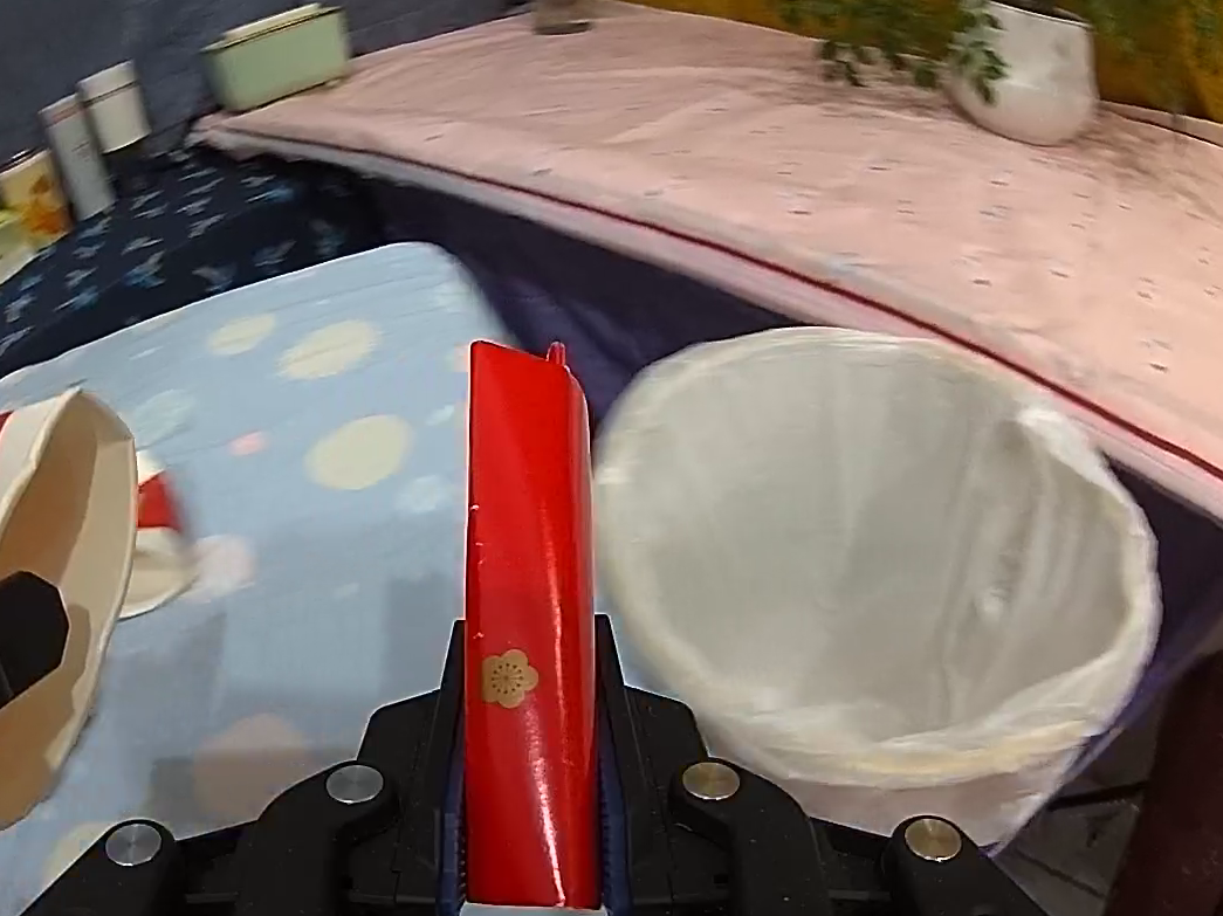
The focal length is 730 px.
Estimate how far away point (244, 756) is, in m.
0.241
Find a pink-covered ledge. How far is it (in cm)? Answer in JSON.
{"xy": [880, 194], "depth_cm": 45.0}
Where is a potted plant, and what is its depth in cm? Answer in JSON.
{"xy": [1019, 67], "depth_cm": 48.0}
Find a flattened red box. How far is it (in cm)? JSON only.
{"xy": [529, 603], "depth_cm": 9.5}
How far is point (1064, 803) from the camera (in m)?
0.740
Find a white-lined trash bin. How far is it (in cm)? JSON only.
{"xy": [867, 567], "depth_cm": 43.5}
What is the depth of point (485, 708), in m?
0.087
